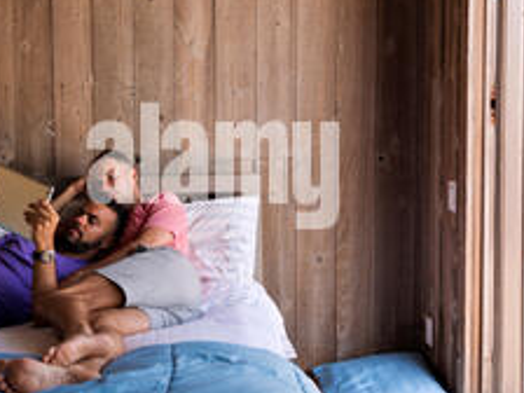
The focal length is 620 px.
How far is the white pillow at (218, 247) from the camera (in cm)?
220.3
